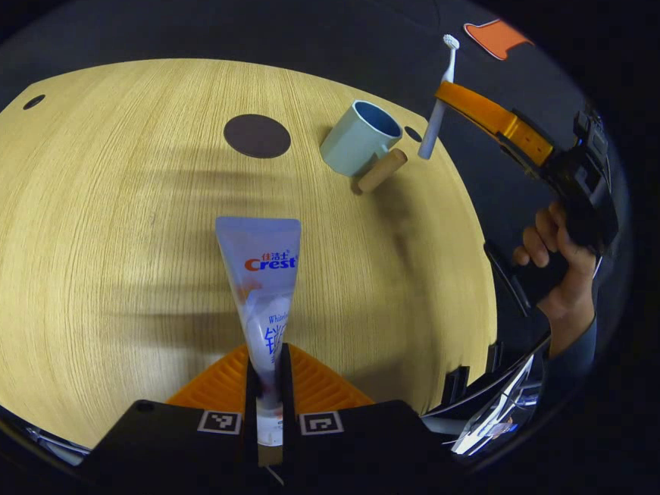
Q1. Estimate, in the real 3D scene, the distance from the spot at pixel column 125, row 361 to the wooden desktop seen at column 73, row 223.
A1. 17.8 centimeters

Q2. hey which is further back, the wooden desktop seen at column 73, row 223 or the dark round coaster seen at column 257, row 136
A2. the dark round coaster

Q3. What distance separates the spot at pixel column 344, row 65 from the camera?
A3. 45.7 centimeters

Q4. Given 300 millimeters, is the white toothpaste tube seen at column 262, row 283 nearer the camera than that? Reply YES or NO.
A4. YES

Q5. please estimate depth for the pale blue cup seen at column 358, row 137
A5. 28.1 centimeters

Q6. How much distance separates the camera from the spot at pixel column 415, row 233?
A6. 38.1 centimeters

